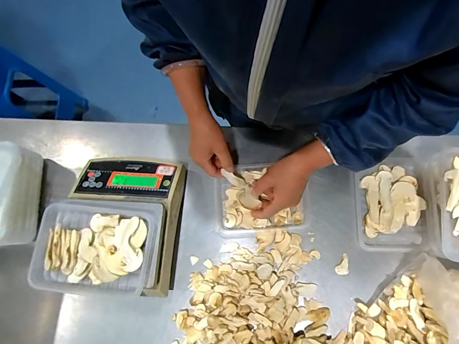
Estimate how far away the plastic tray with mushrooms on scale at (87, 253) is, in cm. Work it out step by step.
Edge pixels: (34, 245), (159, 245)
Real span: about 20.1 cm
Apparent span = 159 - 34 = 125 px
Focal length: about 290 px
Distance from the camera = focal length * real span / apparent span = 290 * 20.1 / 125 = 46.6 cm
